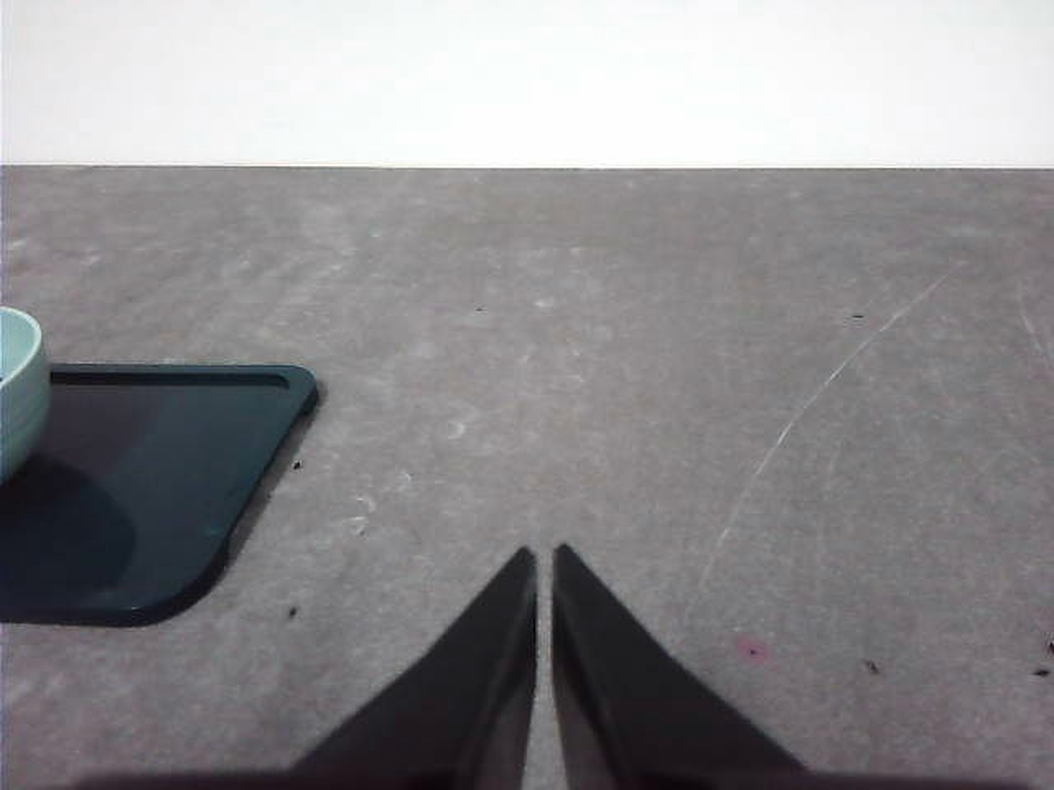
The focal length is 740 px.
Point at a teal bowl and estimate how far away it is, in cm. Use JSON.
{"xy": [23, 361], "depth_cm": 29.1}
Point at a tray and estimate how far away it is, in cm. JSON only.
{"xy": [125, 502], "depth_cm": 30.7}
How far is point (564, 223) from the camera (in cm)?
56.6
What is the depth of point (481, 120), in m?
0.66
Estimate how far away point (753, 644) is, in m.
0.25
